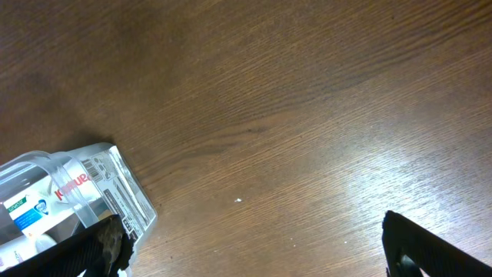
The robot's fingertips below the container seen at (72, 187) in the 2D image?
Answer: yes
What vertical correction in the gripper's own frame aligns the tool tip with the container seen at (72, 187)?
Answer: down by 4.3 cm
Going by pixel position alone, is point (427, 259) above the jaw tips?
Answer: no
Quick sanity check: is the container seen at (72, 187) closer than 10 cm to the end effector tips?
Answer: no
